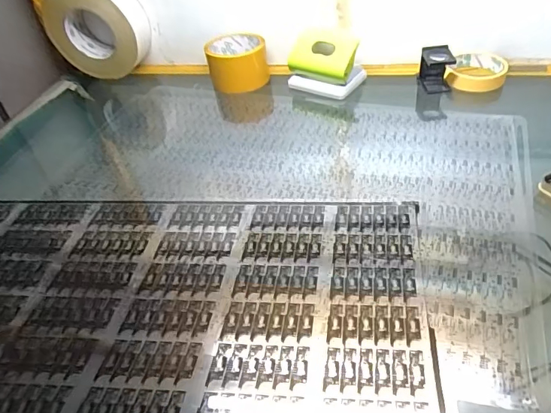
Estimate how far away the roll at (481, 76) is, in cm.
64.2
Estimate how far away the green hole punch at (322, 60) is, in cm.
63.8
